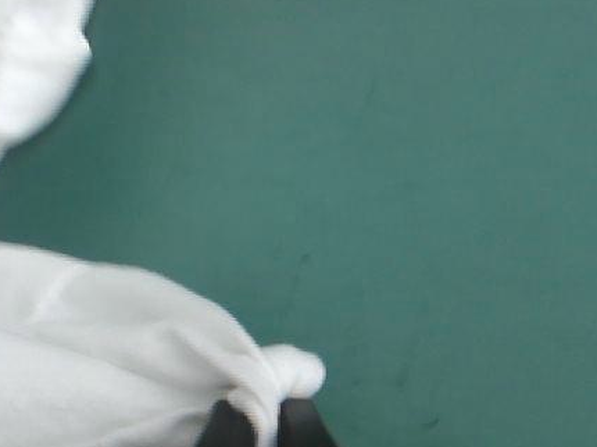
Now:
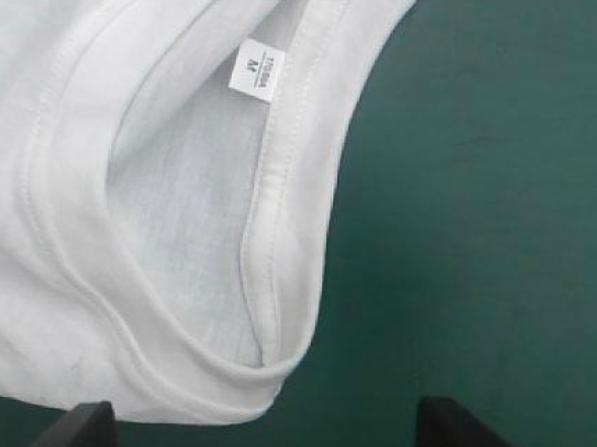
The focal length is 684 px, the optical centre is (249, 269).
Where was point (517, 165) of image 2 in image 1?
[426, 223]
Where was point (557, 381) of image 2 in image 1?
[445, 369]
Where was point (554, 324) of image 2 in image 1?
[444, 330]
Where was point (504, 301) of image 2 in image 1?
[414, 311]
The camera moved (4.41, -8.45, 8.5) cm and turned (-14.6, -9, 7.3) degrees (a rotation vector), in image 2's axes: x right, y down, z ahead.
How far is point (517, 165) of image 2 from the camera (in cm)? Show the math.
Same point in image 1: (426, 223)
Lens distortion: small
Without the rotation = (426, 223) rotated by (14.6, 9, -7.3) degrees = (541, 0)
Disparity in y = 0 - 165 = -165 px
Pixels from centre = 0 - 269 = -269 px
Depth = (focal length × move down - pixels from centre × move ahead) / disparity = (684 × (-8.45) - (-269) × 8.5) / (-165) = (-5779.8 - (-2286.5)) / (-165) = -3493.3 / (-165) = 21.2 cm
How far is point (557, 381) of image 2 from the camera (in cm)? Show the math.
Same point in image 1: (445, 369)
Lens distortion: small
Without the rotation = (445, 369) rotated by (14.6, 9, -7.3) degrees = (569, 160)
Disparity in y = 160 - 381 = -221 px
Pixels from centre = 160 - 269 = -109 px
Depth = (focal length × move down - pixels from centre × move ahead) / disparity = (684 × (-8.45) - (-109) × 8.5) / (-221) = (-5779.8 - (-926.5)) / (-221) = -4853.3 / (-221) = 22.0 cm
